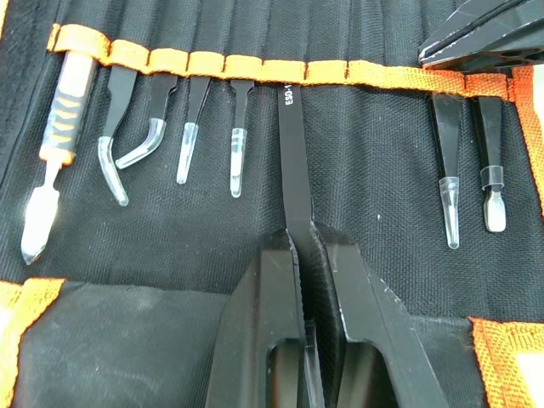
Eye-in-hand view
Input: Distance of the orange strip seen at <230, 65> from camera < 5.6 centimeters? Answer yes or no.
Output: No
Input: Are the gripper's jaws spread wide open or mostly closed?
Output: Mostly closed
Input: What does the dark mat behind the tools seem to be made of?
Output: Woven fabric
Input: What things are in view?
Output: Black gripper jaws, slim black tools with clear tip covers, a tool with an orange and grey handle, a dark fabric holder with orange straps
